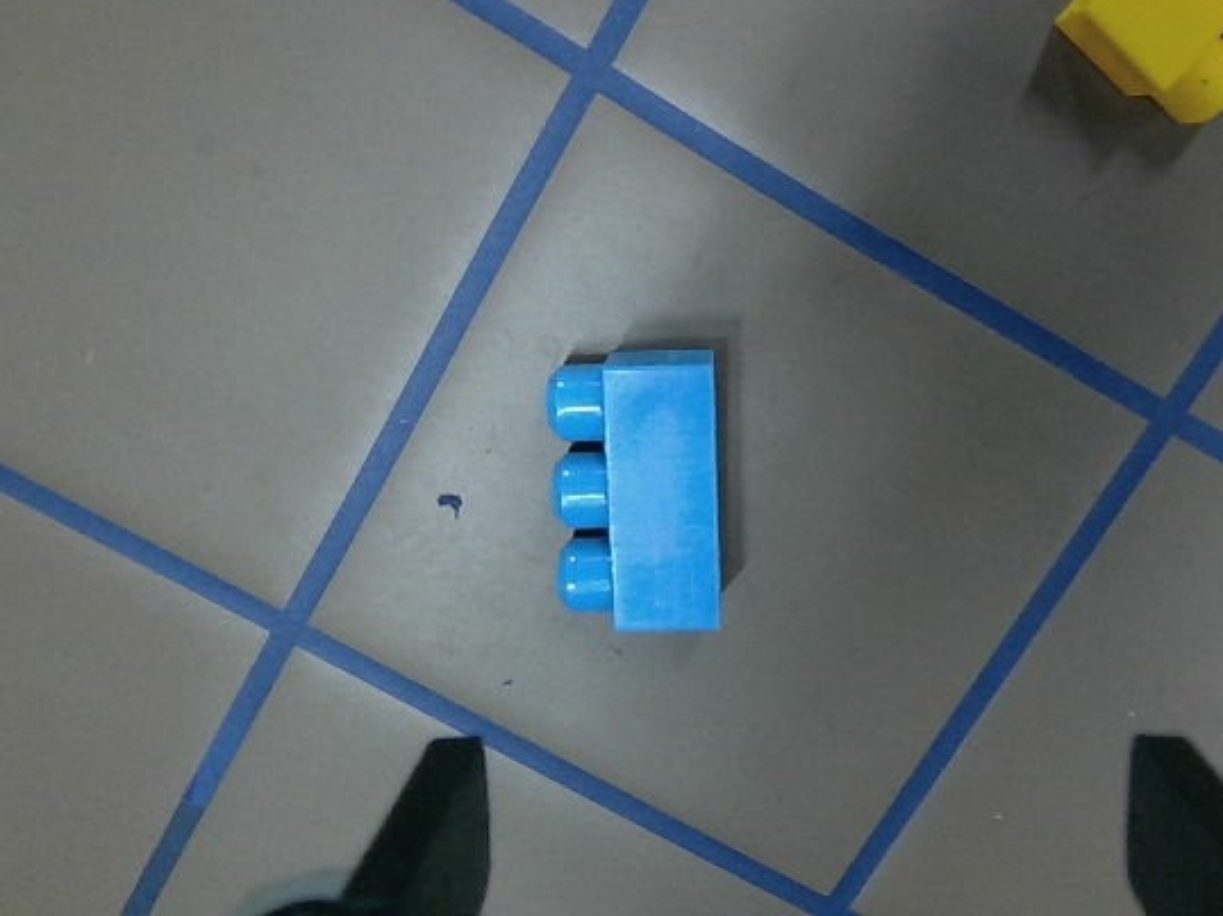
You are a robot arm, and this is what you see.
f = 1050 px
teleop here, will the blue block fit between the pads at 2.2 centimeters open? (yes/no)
no

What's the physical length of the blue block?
9.6 centimeters

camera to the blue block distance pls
35.6 centimeters

